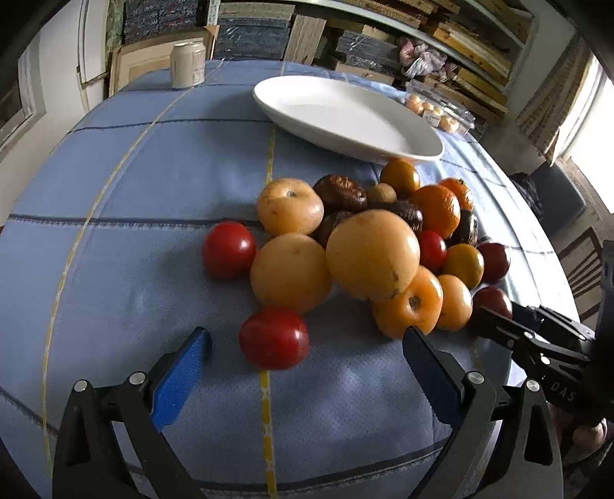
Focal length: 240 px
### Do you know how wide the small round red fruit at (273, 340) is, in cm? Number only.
3.1

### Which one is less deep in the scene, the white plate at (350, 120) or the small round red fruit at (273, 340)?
small round red fruit

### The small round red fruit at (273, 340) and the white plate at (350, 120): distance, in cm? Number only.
30.6

